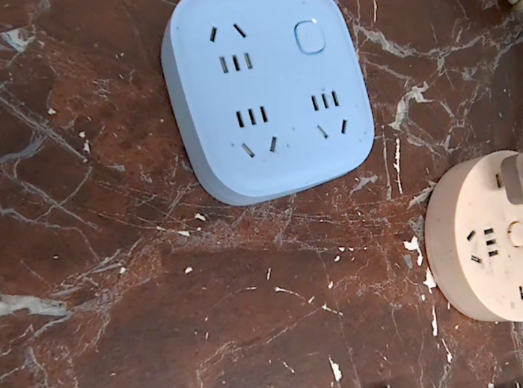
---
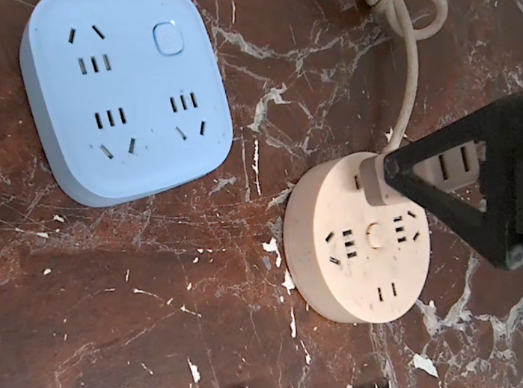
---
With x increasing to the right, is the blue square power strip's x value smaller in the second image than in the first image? Yes
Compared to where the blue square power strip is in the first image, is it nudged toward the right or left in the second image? Left
